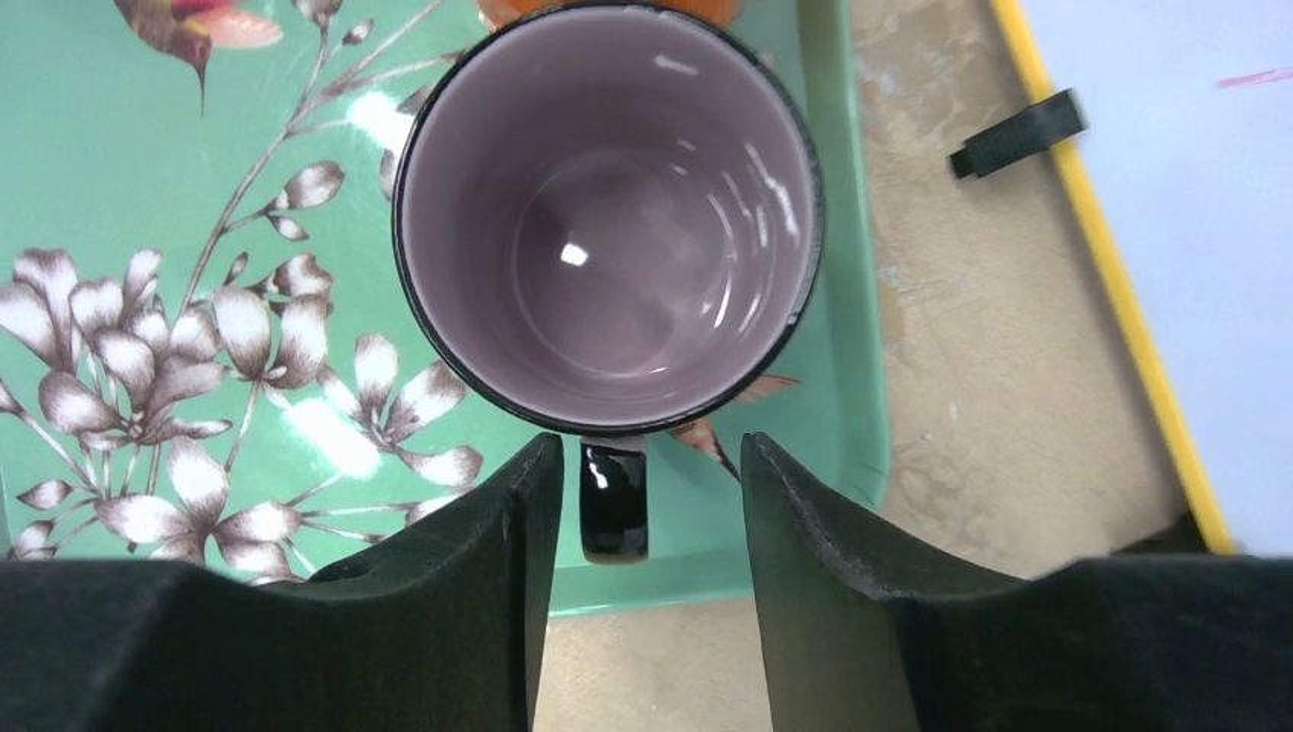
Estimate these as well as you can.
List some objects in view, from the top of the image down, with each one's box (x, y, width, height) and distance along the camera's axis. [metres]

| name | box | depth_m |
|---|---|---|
| green floral tray | [0, 0, 889, 613] | 0.220 |
| whiteboard | [1017, 0, 276, 555] | 0.181 |

